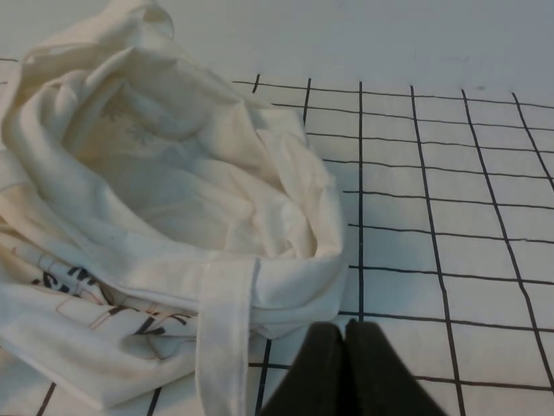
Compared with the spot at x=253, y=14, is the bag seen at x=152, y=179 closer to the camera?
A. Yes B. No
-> A. Yes
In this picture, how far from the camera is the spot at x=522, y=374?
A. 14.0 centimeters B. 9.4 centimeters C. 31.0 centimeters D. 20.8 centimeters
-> C. 31.0 centimeters
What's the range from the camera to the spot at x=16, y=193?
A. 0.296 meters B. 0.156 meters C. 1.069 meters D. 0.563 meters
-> A. 0.296 meters
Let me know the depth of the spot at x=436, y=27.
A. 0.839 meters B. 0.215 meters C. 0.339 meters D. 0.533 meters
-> D. 0.533 meters
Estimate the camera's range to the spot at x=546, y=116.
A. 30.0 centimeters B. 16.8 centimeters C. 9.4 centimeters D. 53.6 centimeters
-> D. 53.6 centimeters
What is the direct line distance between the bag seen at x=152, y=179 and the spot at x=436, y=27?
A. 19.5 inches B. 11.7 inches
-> B. 11.7 inches
